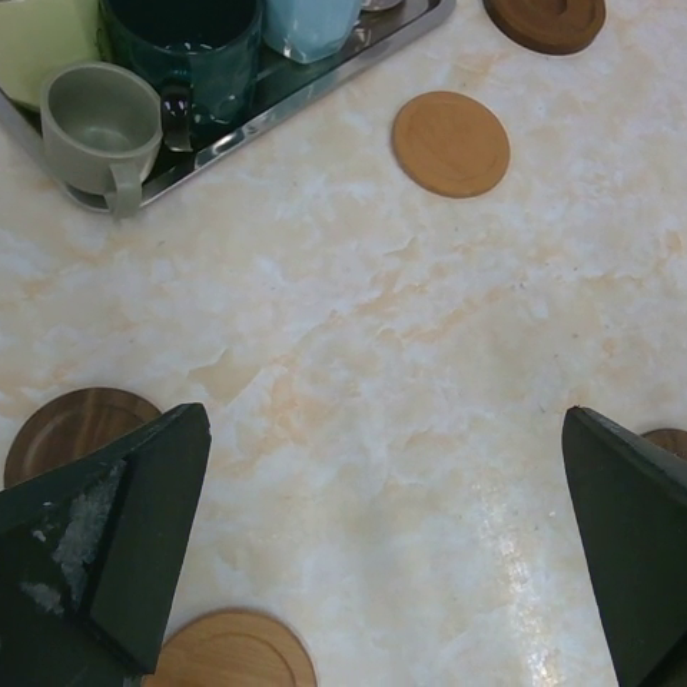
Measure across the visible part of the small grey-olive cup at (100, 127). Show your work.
Actual span ≈ 7.5 cm
Opposite edges: (100, 63), (100, 193)
Span in pixels = 193 - 63 = 130 px
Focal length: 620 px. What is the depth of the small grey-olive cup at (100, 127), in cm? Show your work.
Distance from the camera = focal length * actual span / span in pixels = 620 * 7.5 / 130 = 35.8 cm
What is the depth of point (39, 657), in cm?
7.8
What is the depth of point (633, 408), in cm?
42.0
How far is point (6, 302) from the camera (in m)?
0.36
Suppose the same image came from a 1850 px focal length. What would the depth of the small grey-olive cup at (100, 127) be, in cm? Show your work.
Distance from the camera = focal length * actual span / span in pixels = 1850 * 7.5 / 130 = 106.7 cm
